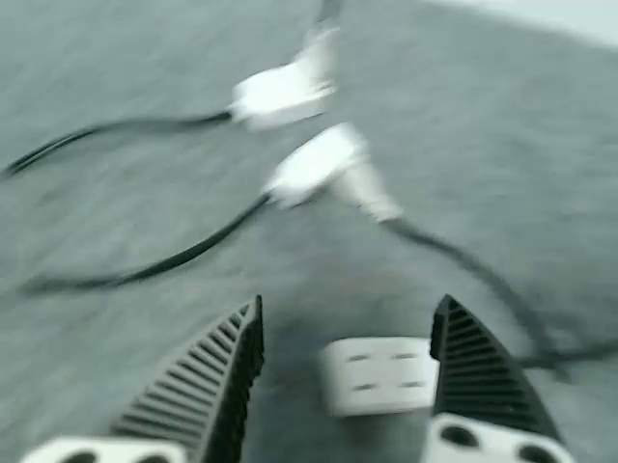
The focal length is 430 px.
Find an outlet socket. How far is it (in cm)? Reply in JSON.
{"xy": [377, 376], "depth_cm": 18.1}
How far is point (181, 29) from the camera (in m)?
0.303
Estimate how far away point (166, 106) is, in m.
0.260
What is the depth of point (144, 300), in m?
0.194
